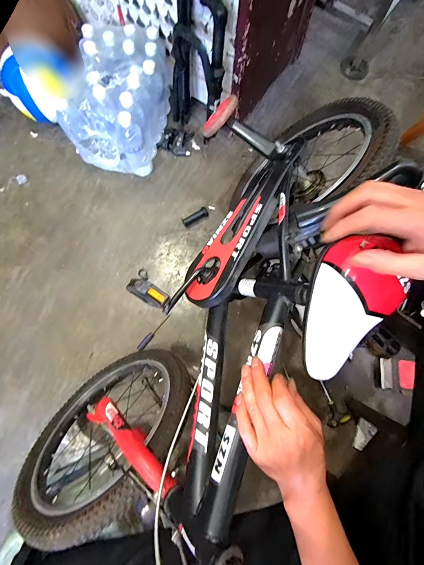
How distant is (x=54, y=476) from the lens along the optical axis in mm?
684

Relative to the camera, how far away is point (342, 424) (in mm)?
748

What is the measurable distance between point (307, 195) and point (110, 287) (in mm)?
597

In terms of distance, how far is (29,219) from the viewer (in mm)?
866

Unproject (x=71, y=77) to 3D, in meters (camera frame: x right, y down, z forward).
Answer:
(-0.405, -0.594, 0.797)

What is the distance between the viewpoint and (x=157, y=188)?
2.945ft

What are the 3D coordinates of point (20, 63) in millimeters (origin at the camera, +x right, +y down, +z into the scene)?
(-520, -596, 755)

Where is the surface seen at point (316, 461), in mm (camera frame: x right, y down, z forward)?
(126, 215, 334)

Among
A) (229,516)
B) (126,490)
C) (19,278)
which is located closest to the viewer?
(229,516)

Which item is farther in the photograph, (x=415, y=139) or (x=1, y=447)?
(x=415, y=139)

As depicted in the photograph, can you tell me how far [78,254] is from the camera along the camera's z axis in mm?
842

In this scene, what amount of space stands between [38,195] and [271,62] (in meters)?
0.84

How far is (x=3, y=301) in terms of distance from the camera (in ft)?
2.71

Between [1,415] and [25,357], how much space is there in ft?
0.50

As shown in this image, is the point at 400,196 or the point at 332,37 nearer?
the point at 400,196

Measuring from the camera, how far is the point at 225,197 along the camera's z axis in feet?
2.91

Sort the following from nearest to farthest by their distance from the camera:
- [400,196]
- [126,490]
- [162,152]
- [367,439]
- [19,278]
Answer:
[400,196] → [126,490] → [367,439] → [19,278] → [162,152]

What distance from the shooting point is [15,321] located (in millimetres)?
805

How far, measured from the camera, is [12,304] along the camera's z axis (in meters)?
0.82

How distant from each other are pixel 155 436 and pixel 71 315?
0.49m

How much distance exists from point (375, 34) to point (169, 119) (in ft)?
2.48

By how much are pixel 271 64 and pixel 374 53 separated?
406mm

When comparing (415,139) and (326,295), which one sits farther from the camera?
(415,139)
